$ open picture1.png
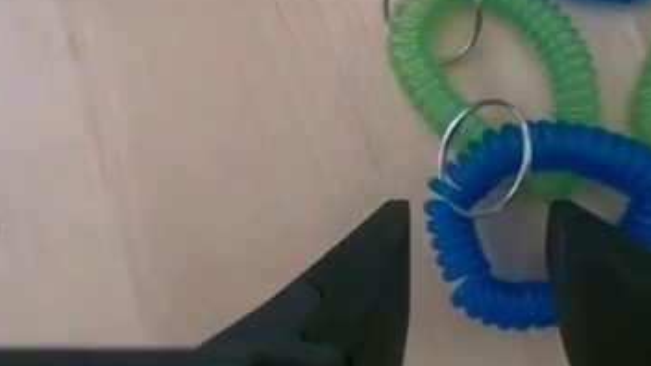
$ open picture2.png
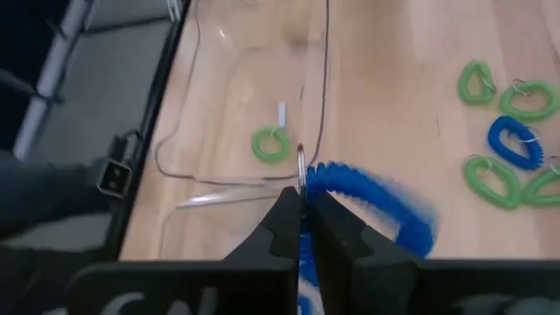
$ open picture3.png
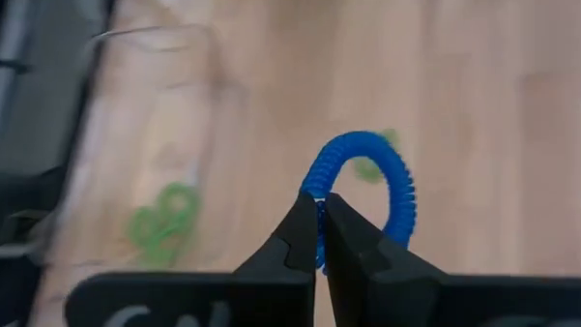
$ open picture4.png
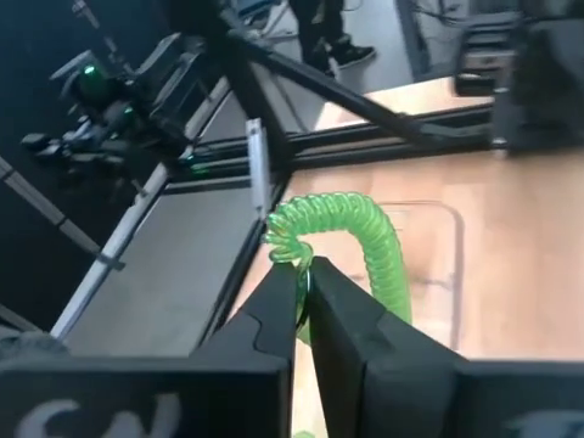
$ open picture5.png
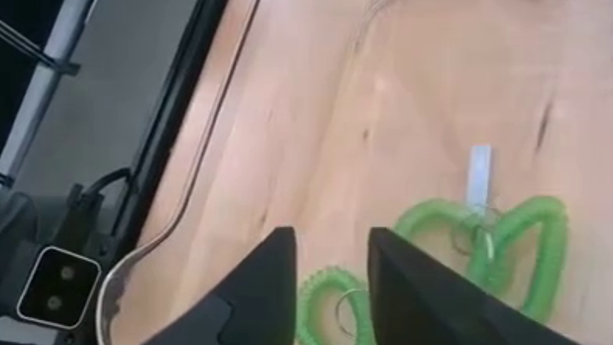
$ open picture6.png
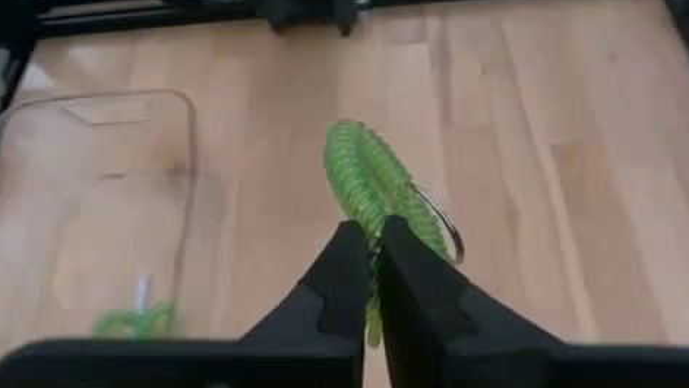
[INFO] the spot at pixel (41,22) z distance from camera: 544 millimeters
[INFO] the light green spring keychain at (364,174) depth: 129 millimeters
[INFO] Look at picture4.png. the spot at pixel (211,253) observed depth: 1854 millimeters
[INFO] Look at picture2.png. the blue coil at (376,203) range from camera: 100 millimeters
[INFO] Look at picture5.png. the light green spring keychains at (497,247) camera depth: 224 millimeters
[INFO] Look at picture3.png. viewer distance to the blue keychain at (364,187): 342 millimeters
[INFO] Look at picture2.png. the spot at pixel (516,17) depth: 341 millimeters
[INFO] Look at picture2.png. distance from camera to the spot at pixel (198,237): 357 millimeters
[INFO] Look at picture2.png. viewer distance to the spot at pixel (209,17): 499 millimeters
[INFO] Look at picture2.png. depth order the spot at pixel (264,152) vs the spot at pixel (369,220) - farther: the spot at pixel (264,152)
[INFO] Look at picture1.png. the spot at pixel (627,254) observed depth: 79 millimeters
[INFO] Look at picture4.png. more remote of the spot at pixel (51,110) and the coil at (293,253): the spot at pixel (51,110)
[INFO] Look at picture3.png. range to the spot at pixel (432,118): 339 millimeters
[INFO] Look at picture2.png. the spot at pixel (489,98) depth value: 314 millimeters
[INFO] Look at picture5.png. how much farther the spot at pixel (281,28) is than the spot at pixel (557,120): 109 millimeters
